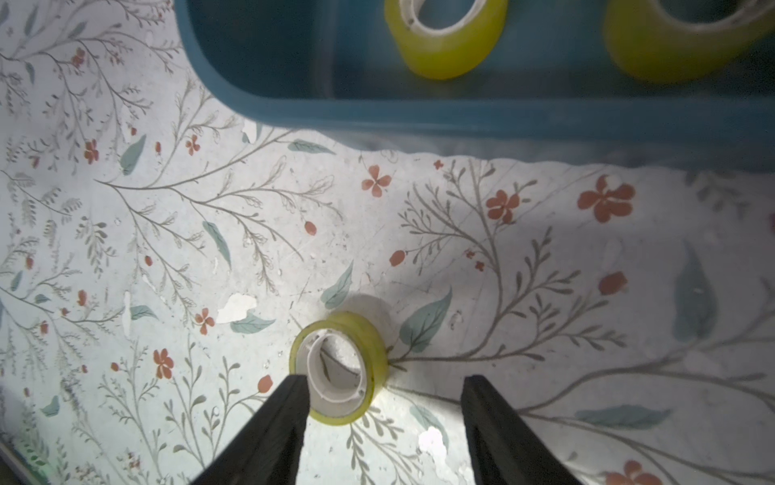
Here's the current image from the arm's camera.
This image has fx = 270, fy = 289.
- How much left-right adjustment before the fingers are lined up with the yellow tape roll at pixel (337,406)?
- 0.022 m left
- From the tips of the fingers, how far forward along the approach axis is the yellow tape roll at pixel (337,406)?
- 0.018 m
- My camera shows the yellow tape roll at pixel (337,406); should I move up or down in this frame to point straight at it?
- Down
